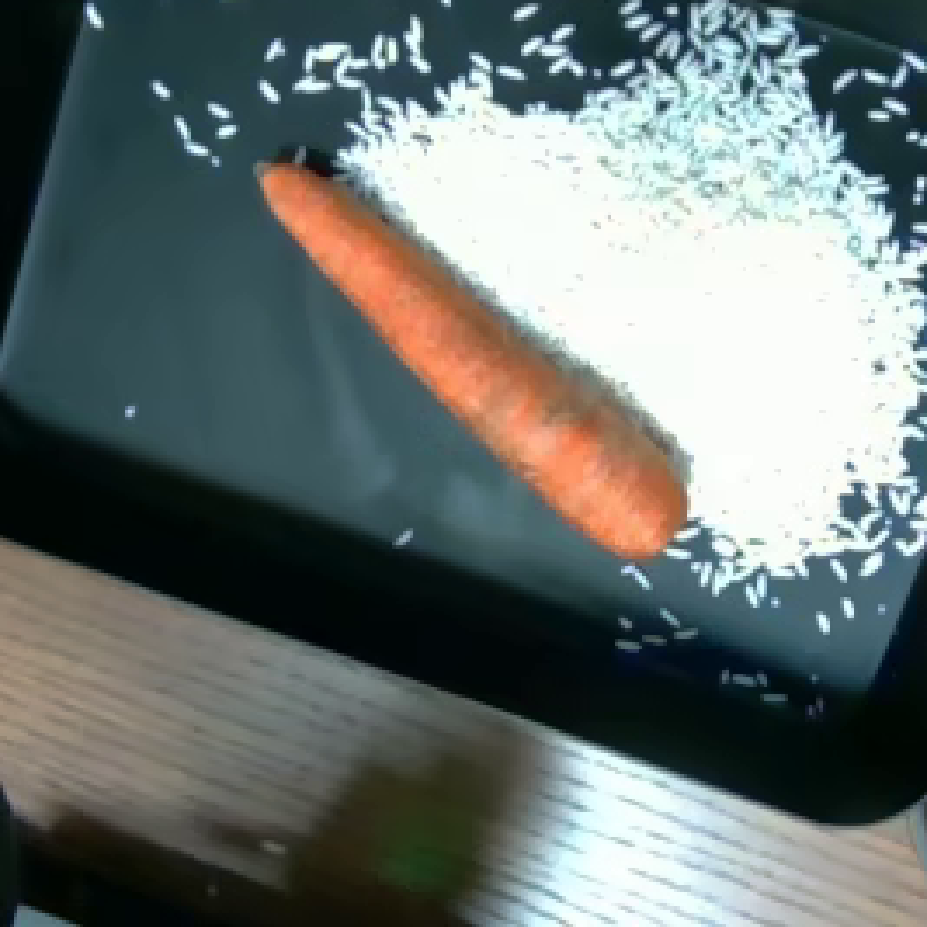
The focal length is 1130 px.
<question>To bring the carrot to the black tray at [168, 494], should the robot move it toward the left or the right side of the image? Answer in JSON.</question>
<answer>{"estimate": "left"}</answer>
<question>Based on the photo, is the carrot too wide to grip with fingers that open to 4cm? Answer in JSON.</question>
<answer>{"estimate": false}</answer>
